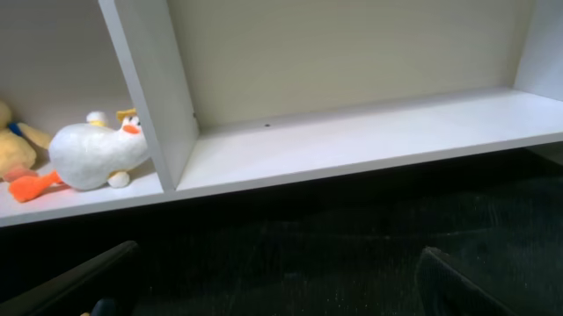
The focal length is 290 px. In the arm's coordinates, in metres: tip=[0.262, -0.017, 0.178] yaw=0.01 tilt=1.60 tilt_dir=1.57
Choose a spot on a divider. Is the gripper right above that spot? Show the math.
Divider: at (137, 17)
Going straight down, the gripper lands: below the picture
Gap right in the picture ≈ -0.123 m
Gap up in the picture ≈ 0.218 m
Picture right, in the arm's axes = (cos(yaw), sin(yaw)) = (cos(0.01), sin(0.01)) = (1.000, 0.010)
Picture up, in the arm's axes = (-sin(yaw), cos(yaw)) = (-0.010, 1.000)
Move = gap right × picture right + gap up × picture up = -0.123 × (1.000, 0.010) + 0.218 × (-0.010, 1.000) = (-0.125, 0.217) m
Target = tip + move = (0.262, -0.017) + (-0.125, 0.217) = (0.137, 0.200) m
Length of the move = √((-0.125)² + 0.217²) = 0.250 m
Lined up (within 0.02 m)? 0.250 ≥ 0.02, so no
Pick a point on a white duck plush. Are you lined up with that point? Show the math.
White duck plush: at (97, 152)
Going straight down, the gripper lands: below the picture
Gap right in the picture ≈ -0.199 m
Gap up in the picture ≈ 0.193 m
Picture right, in the arm's axes = (cos(yaw), sin(yaw)) = (cos(0.01), sin(0.01)) = (1.000, 0.010)
Picture up, in the arm's axes = (-sin(yaw), cos(yaw)) = (-0.010, 1.000)
Move = gap right × picture right + gap up × picture up = -0.199 × (1.000, 0.010) + 0.193 × (-0.010, 1.000) = (-0.201, 0.191) m
Target = tip + move = (0.262, -0.017) + (-0.201, 0.191) = (0.061, 0.174) m
Length of the move = √((-0.201)² + 0.191²) = 0.277 m
Lined up (within 0.02 m)? 0.277 ≥ 0.02, so no
